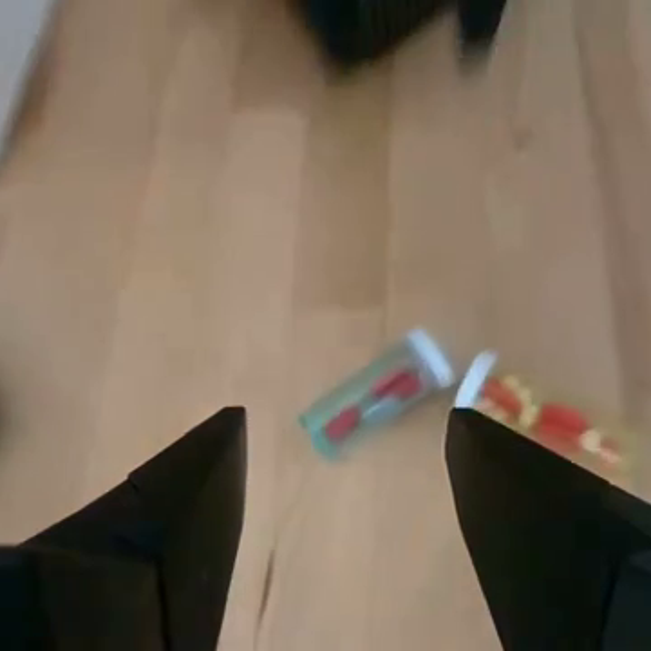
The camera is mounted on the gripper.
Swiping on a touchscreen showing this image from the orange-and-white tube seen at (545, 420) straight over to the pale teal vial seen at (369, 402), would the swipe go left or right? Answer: left
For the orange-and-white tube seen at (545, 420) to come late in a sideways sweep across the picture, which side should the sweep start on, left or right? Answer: left
